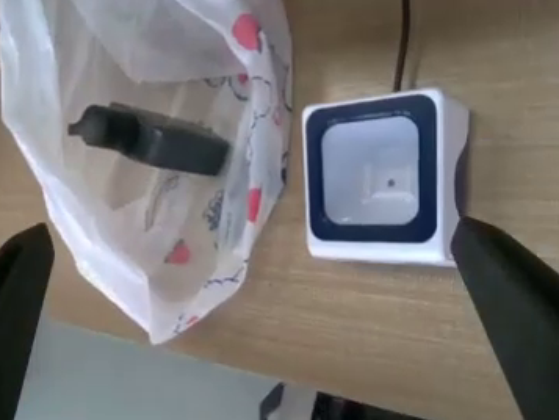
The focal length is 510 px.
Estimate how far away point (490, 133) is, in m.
0.339
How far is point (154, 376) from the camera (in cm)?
158.8
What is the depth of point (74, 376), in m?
1.830
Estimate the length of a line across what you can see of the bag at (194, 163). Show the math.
Real size ≈ 21.1 cm
Opposite edges: (30, 163), (285, 163)
Size in the image = 285 − 30 = 255 px
